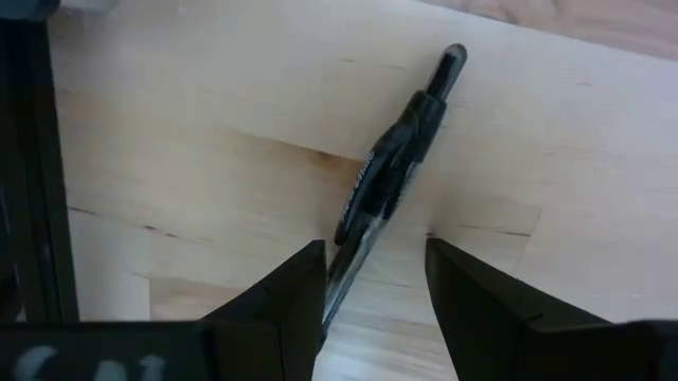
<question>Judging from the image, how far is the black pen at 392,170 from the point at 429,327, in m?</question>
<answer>~0.065 m</answer>
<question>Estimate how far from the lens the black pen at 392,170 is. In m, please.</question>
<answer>~0.096 m</answer>
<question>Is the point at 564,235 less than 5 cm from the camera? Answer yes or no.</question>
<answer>No</answer>
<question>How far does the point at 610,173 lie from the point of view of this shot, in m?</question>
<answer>~0.098 m</answer>
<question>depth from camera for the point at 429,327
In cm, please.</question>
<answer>~12.5 cm</answer>
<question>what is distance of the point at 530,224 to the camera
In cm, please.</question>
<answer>~10.6 cm</answer>
